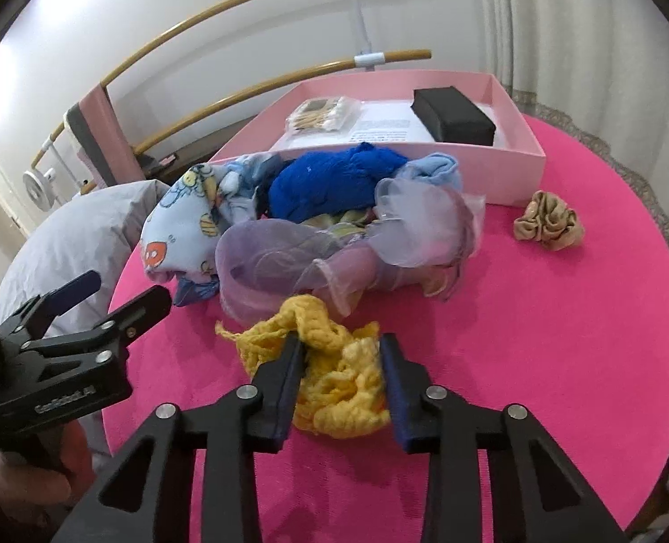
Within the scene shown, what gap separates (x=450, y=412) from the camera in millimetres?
65

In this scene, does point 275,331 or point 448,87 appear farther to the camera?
point 448,87

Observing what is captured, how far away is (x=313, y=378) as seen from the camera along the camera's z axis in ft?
0.348

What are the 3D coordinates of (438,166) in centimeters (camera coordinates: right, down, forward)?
(5.6, -5.7, 13.4)

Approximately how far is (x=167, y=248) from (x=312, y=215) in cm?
9.1

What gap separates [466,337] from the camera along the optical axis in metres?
0.128

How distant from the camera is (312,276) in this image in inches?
4.94

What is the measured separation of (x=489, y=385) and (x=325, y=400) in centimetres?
8.0

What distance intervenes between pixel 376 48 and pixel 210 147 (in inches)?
40.57

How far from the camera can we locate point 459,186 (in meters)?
0.140

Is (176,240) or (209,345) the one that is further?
(209,345)

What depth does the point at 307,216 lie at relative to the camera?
6.70 inches

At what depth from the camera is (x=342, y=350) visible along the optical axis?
10.8 cm

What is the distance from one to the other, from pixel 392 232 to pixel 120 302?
27.2cm

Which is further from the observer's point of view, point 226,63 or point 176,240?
point 226,63

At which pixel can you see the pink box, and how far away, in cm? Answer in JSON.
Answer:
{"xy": [512, 168], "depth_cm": 14.7}

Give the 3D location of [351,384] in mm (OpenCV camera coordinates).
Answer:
(7, 44, 101)

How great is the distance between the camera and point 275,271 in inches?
5.15
